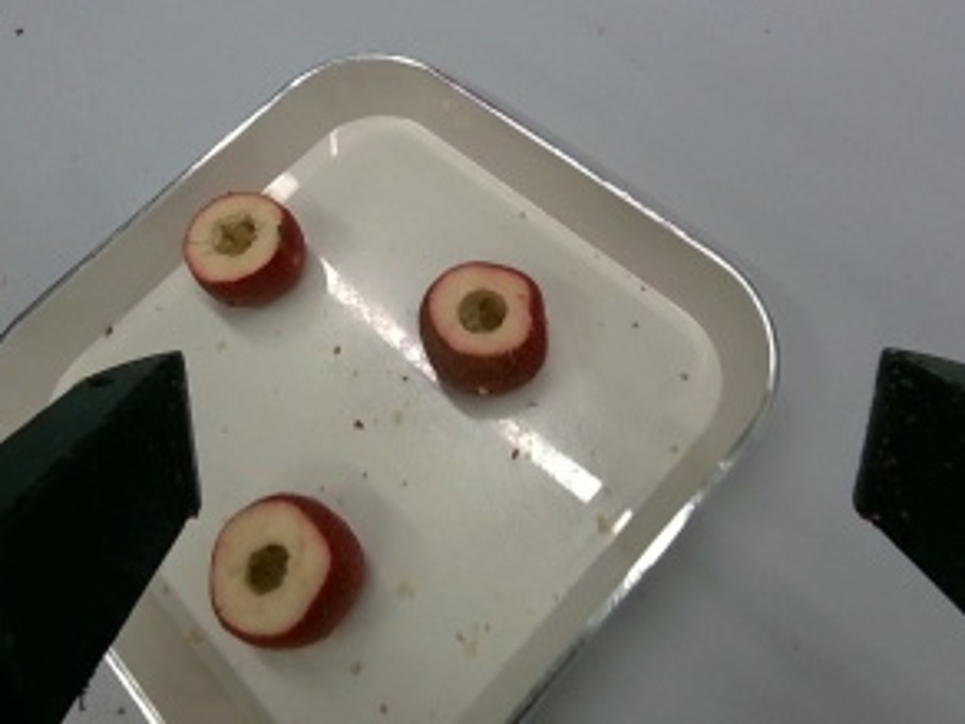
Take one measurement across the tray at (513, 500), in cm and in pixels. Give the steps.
Actual size ≈ 15.1 cm
Edge pixels: (128, 683), (574, 159)
Size in the image = √((574 − 128)² + (683 − 159)²) = 688 px
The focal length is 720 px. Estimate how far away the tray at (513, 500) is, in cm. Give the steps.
Depth = focal length × actual size / size in the image = 720 × 15.1 / 688 = 15.8 cm
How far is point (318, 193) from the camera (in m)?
0.20
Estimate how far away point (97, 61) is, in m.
0.24
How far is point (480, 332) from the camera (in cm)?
15.9
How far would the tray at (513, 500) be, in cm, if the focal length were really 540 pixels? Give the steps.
Depth = focal length × actual size / size in the image = 540 × 15.1 / 688 = 11.9 cm
